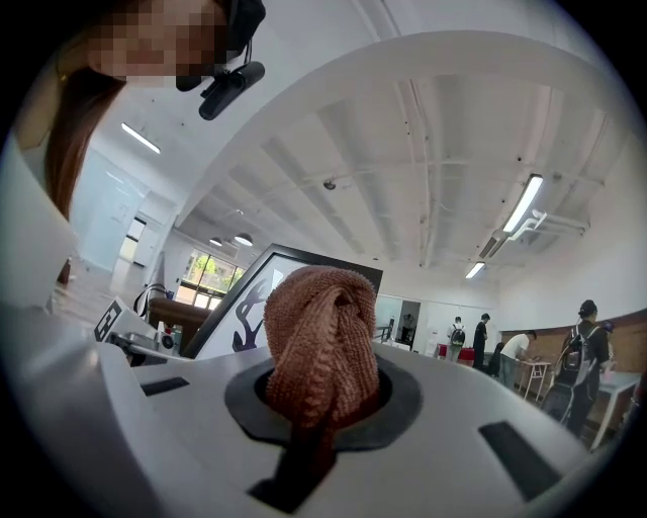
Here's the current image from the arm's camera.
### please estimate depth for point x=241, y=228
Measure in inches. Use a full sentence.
The distance from the camera to point x=241, y=228 is 270.6 in.

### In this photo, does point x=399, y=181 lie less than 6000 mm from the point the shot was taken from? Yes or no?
yes

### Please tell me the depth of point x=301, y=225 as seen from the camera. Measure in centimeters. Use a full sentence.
In camera coordinates, point x=301, y=225 has a depth of 559.4 cm.

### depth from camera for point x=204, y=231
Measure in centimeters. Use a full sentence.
Looking through the camera, point x=204, y=231 is about 639.3 cm away.

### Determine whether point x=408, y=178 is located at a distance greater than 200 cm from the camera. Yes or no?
yes

